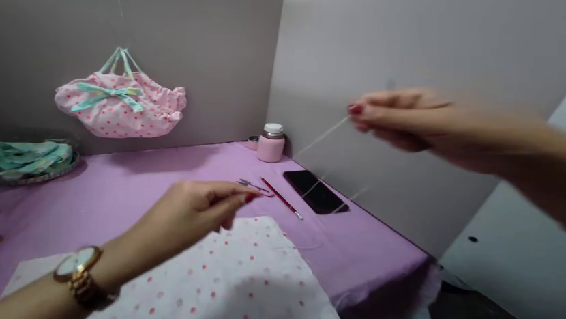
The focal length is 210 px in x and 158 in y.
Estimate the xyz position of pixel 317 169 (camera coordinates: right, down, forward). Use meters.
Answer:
(0.089, 0.032, 0.667)

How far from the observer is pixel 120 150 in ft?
1.985

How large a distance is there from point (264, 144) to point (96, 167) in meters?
0.494

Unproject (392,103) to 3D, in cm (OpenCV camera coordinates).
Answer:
(8.3, -6.0, 18.6)

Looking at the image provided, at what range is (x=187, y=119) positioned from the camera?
66.8 cm

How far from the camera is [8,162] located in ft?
1.227

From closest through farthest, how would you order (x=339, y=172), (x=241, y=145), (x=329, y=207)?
1. (x=329, y=207)
2. (x=339, y=172)
3. (x=241, y=145)

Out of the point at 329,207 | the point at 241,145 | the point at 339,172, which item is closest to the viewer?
the point at 329,207

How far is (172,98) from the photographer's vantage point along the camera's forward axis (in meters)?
0.486

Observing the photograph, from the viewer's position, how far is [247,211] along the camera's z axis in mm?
469

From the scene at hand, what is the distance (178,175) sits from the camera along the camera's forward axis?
545 mm

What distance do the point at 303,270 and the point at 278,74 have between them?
0.642 metres

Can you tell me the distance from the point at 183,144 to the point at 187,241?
613 mm

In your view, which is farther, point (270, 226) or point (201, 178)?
point (201, 178)

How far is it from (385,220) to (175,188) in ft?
1.847

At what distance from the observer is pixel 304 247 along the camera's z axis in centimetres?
42.8

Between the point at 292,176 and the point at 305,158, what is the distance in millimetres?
102

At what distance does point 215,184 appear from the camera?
0.643ft

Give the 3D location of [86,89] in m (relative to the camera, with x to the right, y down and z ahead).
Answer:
(-0.410, -0.188, 0.335)

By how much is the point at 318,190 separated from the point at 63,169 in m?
0.633

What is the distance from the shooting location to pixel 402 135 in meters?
0.195
